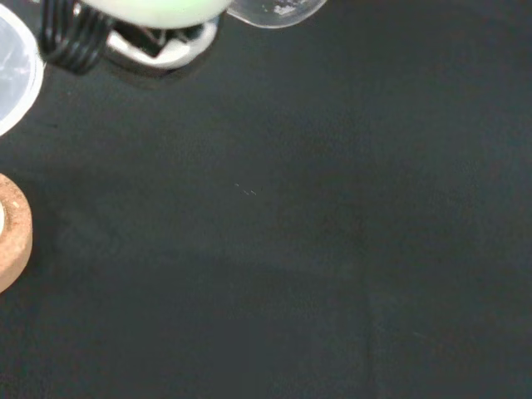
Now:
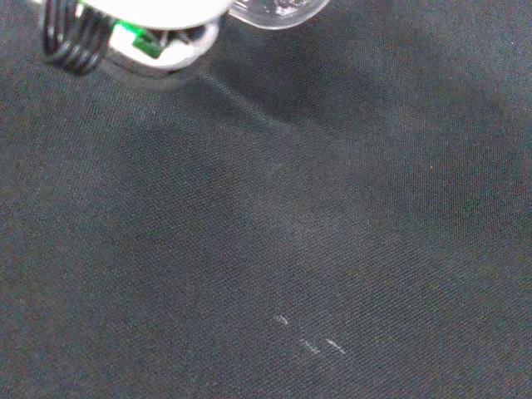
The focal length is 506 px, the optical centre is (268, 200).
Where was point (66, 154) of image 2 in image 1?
[167, 131]
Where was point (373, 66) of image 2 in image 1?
[267, 104]
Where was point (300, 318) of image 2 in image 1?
[245, 182]
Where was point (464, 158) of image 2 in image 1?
[300, 136]
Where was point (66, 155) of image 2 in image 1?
[167, 131]
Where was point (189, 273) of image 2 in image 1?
[209, 167]
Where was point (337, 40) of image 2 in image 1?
[254, 94]
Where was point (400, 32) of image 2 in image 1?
[277, 91]
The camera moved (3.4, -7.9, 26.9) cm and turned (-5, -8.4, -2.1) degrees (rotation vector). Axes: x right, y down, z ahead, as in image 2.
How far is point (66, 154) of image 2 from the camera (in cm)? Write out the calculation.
In image 1: (167, 131)
Lens distortion: small
Without the rotation = (167, 131) rotated by (5, 8.4, 2.1) degrees = (245, 85)
Parallax in x = 245 - 66 = 179 px
Pixels from centre = 245 - 268 = -23 px
Depth = (focal length * move right - pixels from centre * move ahead) / parallax = (506 * 3.4 - (-23) * 26.9) / 179 = (1720.4 - (-618.7)) / 179 = 2339.1 / 179 = 13.1 cm
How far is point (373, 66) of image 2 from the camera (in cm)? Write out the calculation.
In image 1: (267, 104)
Lens distortion: small
Without the rotation = (267, 104) rotated by (5, 8.4, 2.1) degrees = (347, 57)
Parallax in x = 347 - 373 = -26 px
Pixels from centre = 347 - 268 = 79 px
Depth = (focal length * move right - pixels from centre * move ahead) / parallax = (506 * 3.4 - 79 * 26.9) / (-26) = (1720.4 - 2125.1) / (-26) = -404.7 / (-26) = 15.6 cm
